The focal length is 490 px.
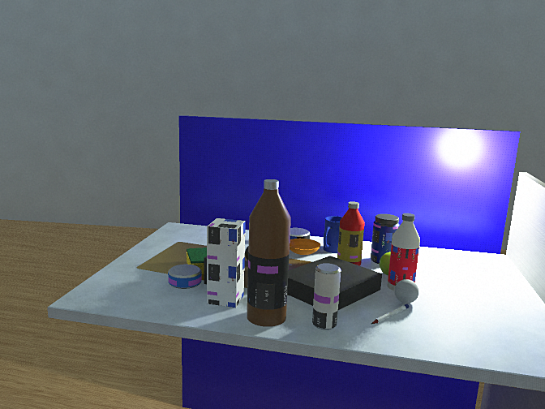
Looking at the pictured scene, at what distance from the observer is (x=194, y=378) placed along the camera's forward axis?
2.077m

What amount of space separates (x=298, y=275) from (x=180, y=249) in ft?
1.452

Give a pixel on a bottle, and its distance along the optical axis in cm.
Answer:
[268, 259], 101.5 cm

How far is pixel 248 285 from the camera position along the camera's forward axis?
1061mm

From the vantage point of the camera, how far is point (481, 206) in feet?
5.524

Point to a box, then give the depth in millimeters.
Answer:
(225,262), 1110 millimeters

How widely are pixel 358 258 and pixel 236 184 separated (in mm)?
613

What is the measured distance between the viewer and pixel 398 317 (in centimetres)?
112.1

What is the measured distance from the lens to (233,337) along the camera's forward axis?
1.023m

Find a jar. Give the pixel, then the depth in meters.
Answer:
(383, 235), 1.412 meters

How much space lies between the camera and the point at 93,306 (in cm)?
110.9

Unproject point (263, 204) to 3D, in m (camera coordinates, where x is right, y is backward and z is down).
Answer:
(-0.019, -1.009, -0.001)

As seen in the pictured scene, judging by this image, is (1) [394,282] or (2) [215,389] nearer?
(1) [394,282]

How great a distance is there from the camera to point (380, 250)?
142.5cm

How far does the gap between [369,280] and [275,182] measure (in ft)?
1.267

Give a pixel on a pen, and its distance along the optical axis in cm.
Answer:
(390, 314), 111.7 cm

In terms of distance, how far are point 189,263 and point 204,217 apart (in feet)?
1.876

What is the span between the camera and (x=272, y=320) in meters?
1.053

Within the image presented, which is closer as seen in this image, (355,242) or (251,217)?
(251,217)

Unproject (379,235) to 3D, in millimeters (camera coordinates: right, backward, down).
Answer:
(305, -1419, 90)

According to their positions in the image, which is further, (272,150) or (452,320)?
(272,150)
